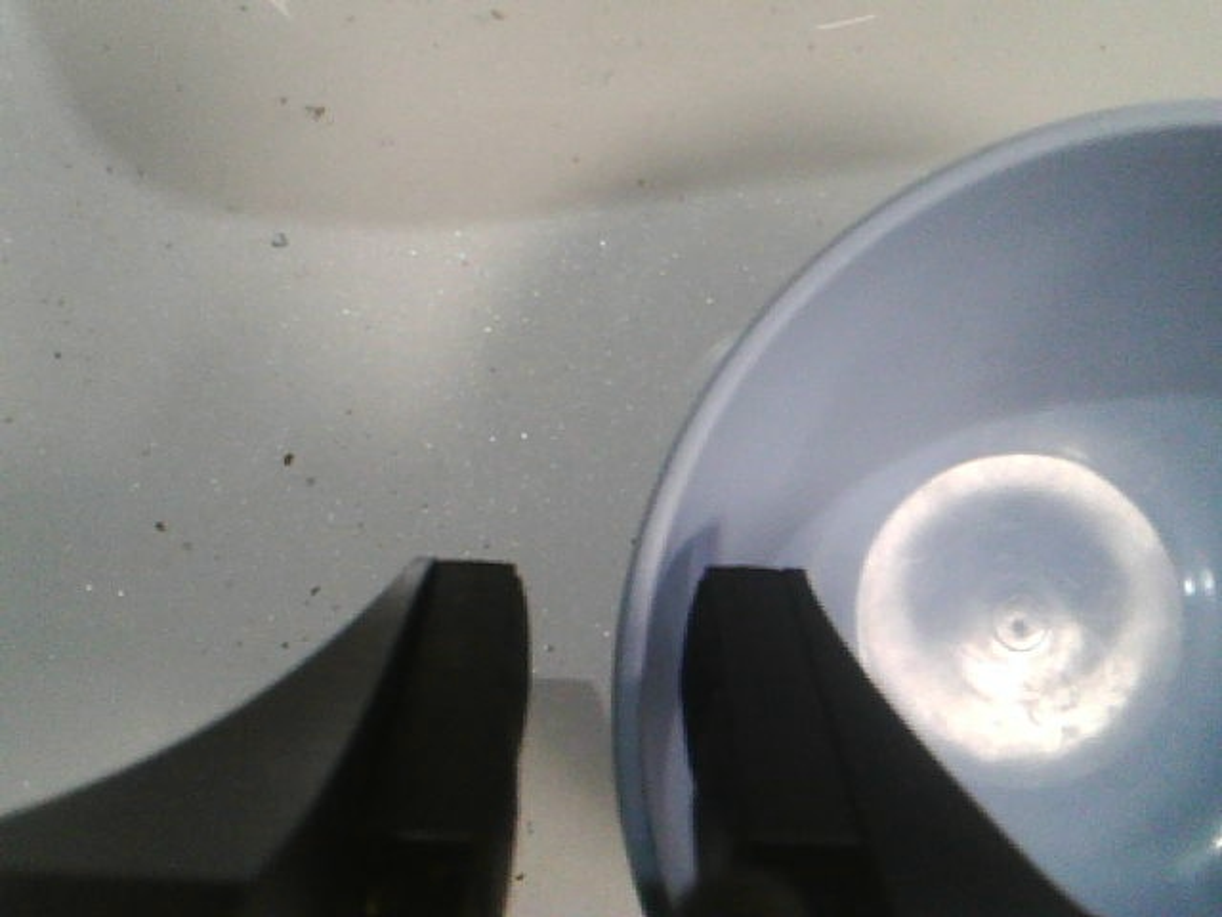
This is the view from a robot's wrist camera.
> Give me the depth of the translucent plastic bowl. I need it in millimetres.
156
